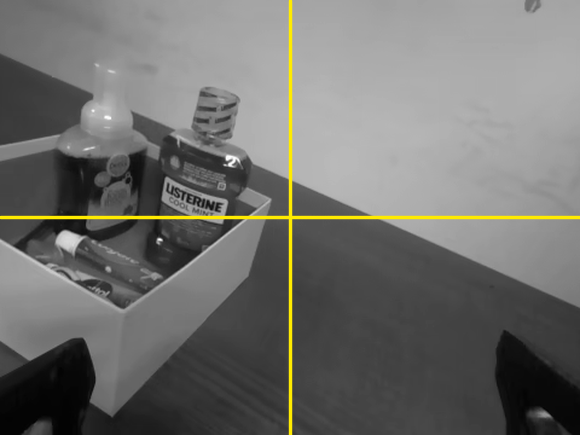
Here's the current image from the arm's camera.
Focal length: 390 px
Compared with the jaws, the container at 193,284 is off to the left.
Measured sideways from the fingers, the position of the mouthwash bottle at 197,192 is 7.0 cm to the left.
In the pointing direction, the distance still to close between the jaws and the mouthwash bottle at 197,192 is 23.0 cm.
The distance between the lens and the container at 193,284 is 27.1 cm.
